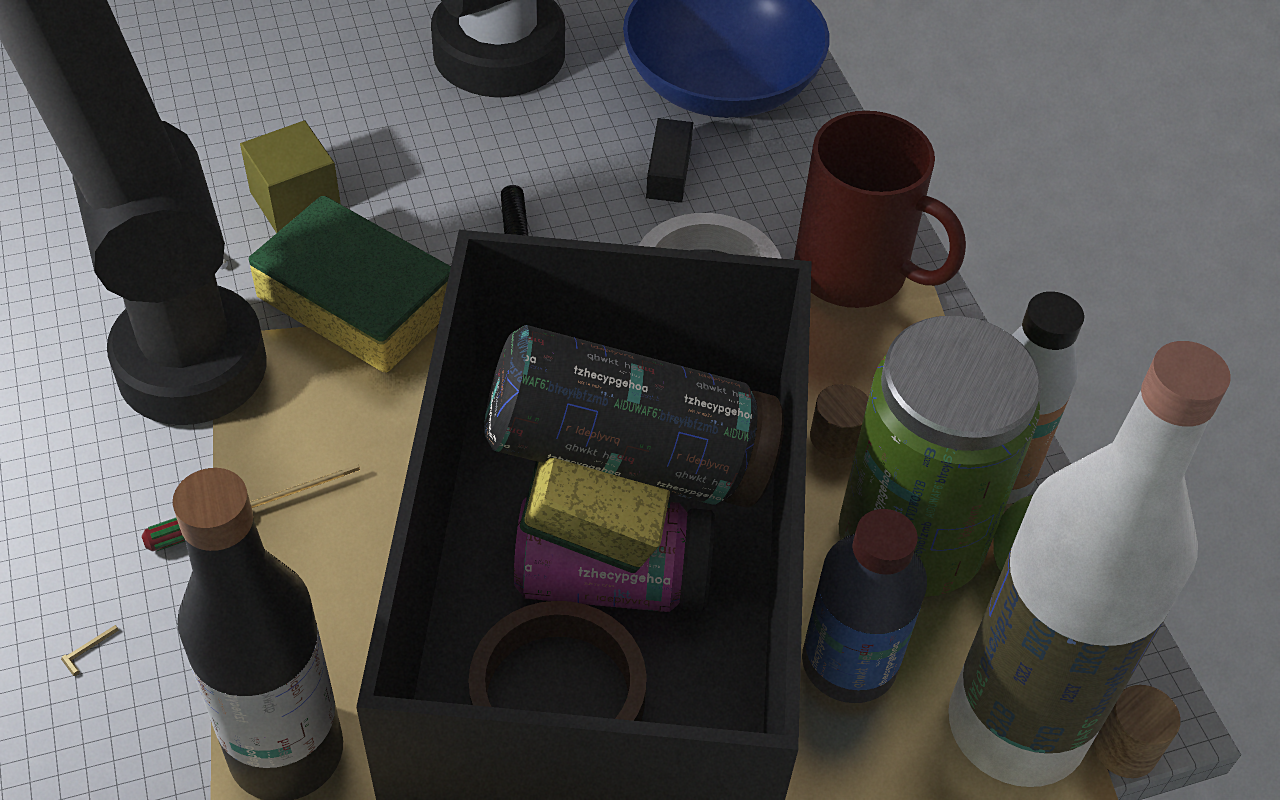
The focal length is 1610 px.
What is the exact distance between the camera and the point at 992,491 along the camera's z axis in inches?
32.82

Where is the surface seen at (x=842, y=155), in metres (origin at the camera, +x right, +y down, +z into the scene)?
(0.130, -0.157, 1.035)

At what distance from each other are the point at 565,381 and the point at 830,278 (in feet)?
0.91

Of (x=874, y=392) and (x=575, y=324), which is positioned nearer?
(x=874, y=392)

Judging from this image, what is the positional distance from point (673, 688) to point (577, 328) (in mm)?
225

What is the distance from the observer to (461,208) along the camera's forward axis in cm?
109.1

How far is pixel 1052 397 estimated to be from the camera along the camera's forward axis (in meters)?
0.88

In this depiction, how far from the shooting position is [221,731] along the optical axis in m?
0.78

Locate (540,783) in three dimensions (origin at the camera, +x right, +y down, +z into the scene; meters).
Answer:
(-0.048, 0.184, 0.773)

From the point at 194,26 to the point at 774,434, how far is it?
611 millimetres

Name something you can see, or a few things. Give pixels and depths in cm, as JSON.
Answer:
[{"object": "hex key", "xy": [84, 648], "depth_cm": 87.1}, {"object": "bowl", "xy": [726, 52], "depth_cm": 119.5}]

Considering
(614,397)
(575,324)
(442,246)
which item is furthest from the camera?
(442,246)

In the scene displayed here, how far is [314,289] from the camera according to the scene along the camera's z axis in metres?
0.99

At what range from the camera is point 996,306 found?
2.14 metres

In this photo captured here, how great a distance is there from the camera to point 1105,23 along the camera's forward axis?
8.266ft

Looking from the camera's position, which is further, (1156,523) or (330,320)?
(330,320)

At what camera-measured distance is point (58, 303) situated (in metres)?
1.02

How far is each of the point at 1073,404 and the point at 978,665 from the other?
1303 mm
